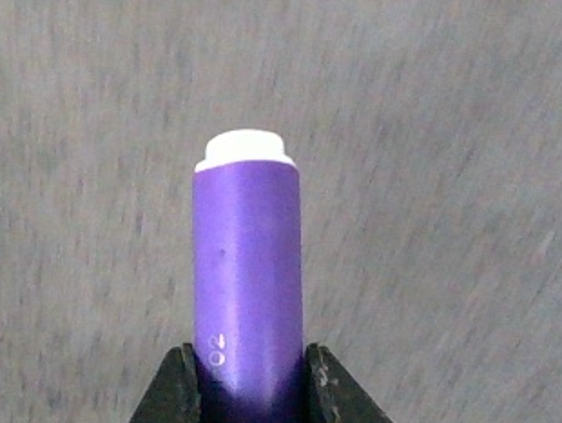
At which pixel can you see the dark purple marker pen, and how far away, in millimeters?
(247, 271), 91 millimeters

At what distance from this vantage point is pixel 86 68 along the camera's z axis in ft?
0.865

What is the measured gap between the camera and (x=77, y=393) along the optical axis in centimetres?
19.8

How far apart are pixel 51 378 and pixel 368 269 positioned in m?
0.102

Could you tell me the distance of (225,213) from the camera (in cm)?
9.4

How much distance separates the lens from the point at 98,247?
0.734 ft

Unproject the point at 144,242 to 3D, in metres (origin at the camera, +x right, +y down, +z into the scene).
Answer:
(-0.044, 0.010, 0.227)

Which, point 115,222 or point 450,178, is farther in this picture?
point 450,178

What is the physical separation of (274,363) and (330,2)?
0.233 m

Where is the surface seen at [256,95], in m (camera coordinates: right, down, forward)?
(-0.009, -0.042, 0.266)

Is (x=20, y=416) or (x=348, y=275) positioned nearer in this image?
(x=20, y=416)

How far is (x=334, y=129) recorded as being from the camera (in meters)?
0.261

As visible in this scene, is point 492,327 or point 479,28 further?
point 479,28

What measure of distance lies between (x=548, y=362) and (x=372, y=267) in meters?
0.057

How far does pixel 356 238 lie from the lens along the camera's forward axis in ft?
0.780

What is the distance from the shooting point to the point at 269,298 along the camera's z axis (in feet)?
0.297

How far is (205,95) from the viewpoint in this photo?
26.3 cm

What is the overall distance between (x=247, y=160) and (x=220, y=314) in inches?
0.80
